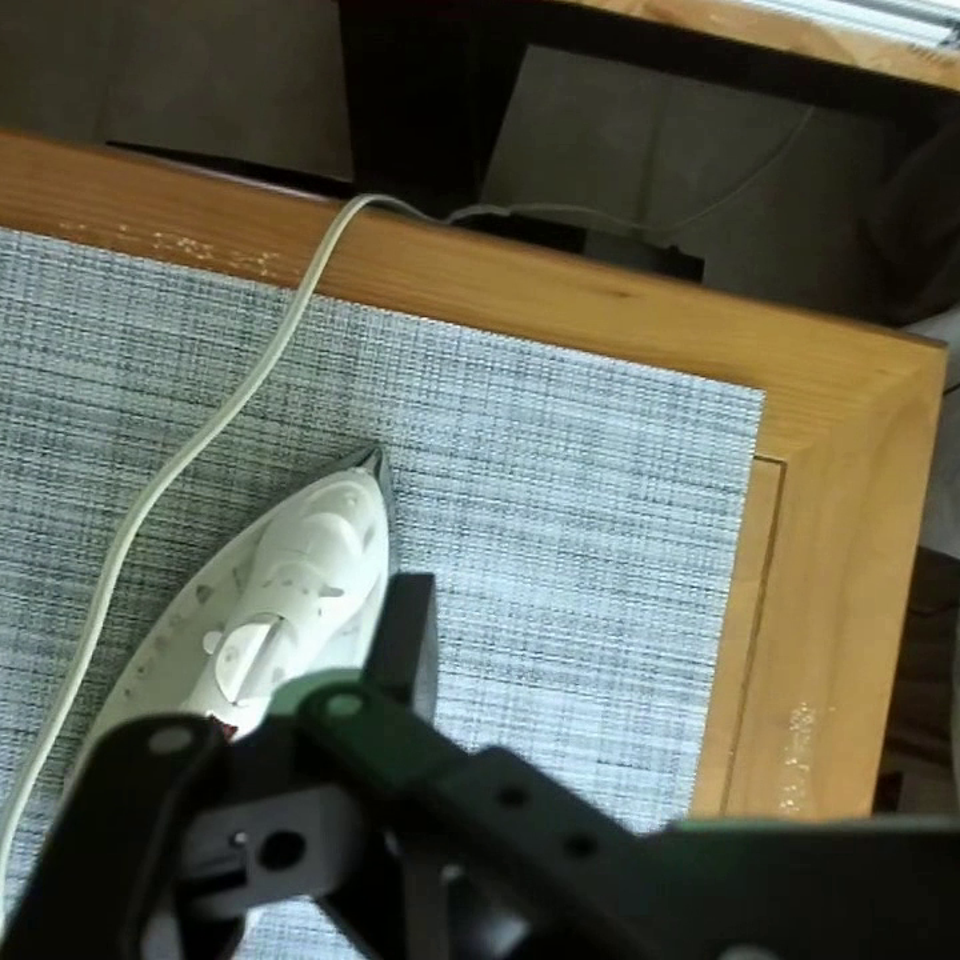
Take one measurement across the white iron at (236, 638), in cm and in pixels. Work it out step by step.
True span ≈ 16.2 cm
Edges: (87, 735), (389, 540)
Apparent span = sqrt((389 - 87)^2 + (735 - 540)^2) = 359 px
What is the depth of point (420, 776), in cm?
9.7
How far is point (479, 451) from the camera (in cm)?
50.1
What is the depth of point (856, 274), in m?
1.233
